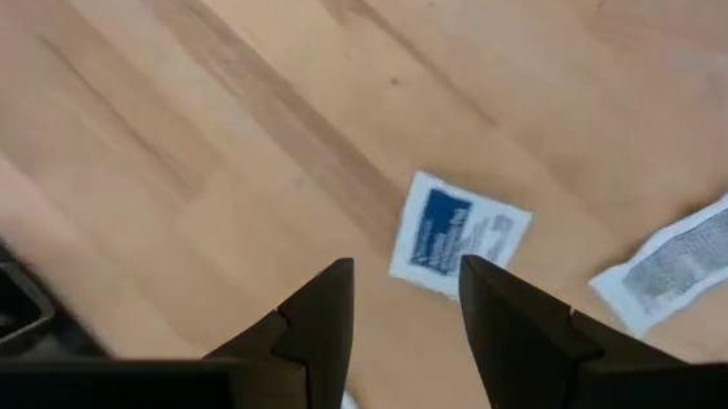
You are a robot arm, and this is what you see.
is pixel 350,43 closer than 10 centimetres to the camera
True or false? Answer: false
